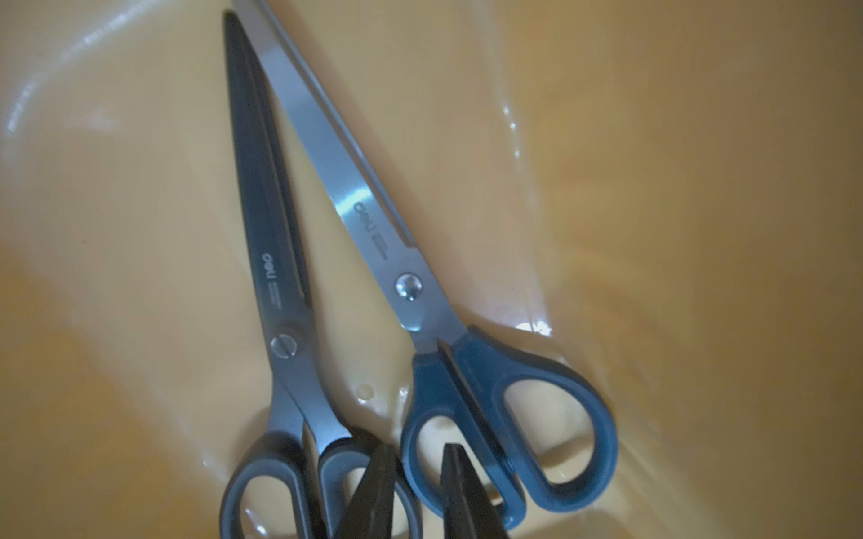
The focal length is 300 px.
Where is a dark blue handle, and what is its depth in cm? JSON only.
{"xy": [496, 365], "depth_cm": 9.3}
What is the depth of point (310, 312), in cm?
9.2
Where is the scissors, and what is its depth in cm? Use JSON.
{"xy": [465, 367], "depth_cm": 9.4}
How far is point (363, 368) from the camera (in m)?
0.103
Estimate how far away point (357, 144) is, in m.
0.082
